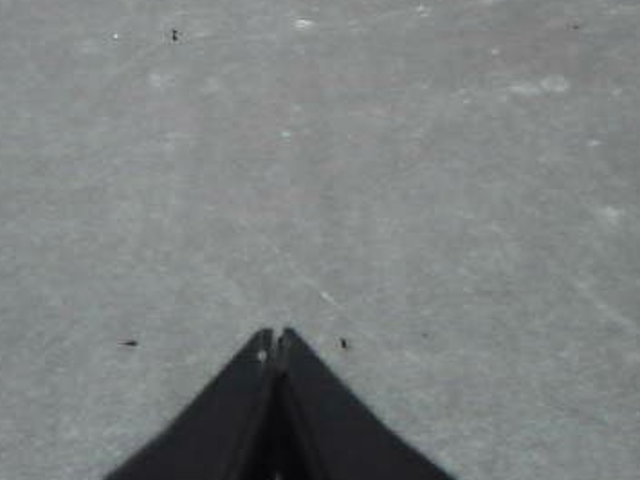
**How far away from the viewer does the point at [292, 372] sit in centimetres?**
About 11.5 cm

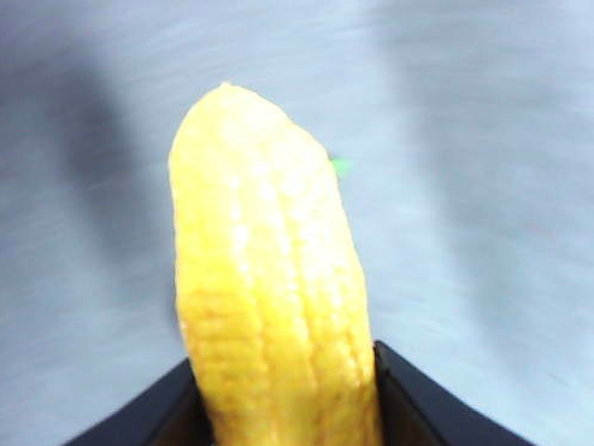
**How far away from the viewer does the point at [106, 276] sit in centimetres?**
About 33.6 cm

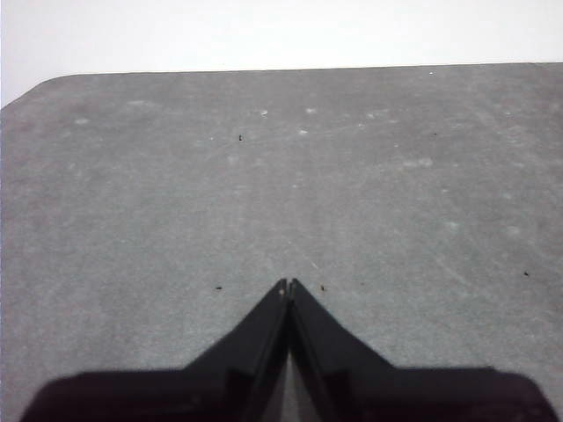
**How far away from the viewer does the point at [439, 145] sit in centimetres?**
About 45.1 cm

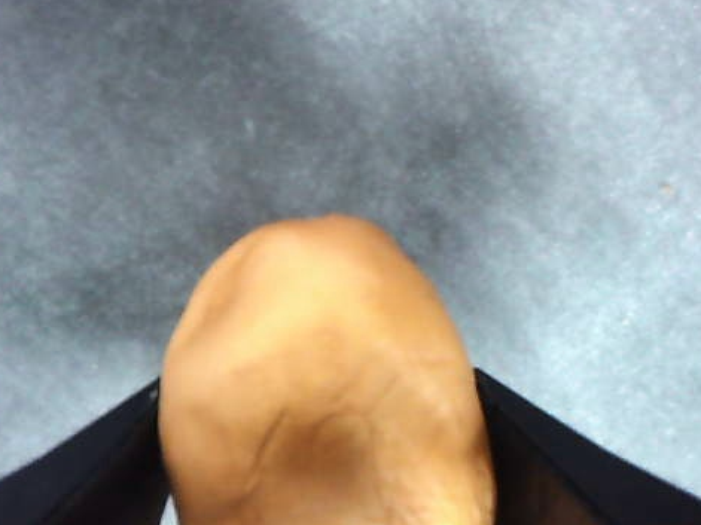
**How far away from the viewer does the point at [691, 189] sit in centimetres?**
About 15.5 cm

